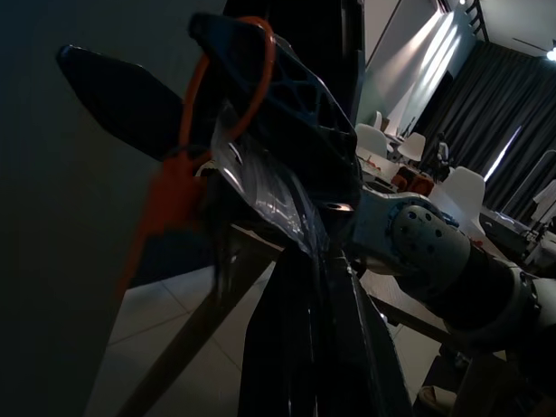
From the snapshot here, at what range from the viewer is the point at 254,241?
17.98 inches

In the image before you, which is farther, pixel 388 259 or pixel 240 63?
pixel 388 259

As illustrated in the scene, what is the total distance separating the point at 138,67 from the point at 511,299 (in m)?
0.268

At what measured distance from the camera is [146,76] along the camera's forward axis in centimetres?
12.3

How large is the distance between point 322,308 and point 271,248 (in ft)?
1.266

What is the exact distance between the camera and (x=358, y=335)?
0.224 ft

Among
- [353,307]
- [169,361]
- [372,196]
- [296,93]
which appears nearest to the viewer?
[353,307]

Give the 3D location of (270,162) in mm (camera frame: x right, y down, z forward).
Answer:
(-2, -12, 92)

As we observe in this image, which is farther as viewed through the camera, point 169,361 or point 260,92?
point 169,361

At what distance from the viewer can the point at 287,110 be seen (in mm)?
97

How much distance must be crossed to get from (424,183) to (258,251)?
55.8cm

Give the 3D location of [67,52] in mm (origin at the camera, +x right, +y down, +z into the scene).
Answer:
(-64, -48, 109)

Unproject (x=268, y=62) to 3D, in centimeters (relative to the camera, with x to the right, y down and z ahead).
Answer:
(-0.3, -3.7, 9.2)

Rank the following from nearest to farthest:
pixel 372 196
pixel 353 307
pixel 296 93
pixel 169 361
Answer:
pixel 353 307 → pixel 296 93 → pixel 372 196 → pixel 169 361

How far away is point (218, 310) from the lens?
21.93 inches

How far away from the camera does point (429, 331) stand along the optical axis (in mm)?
425

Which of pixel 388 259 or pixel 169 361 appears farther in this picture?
pixel 169 361

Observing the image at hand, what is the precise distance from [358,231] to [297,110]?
151mm

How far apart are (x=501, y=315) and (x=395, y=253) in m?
0.086

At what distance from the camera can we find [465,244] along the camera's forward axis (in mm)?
257

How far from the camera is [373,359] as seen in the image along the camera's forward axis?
0.216 feet

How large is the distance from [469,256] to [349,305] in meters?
0.220

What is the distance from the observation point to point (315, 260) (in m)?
0.085
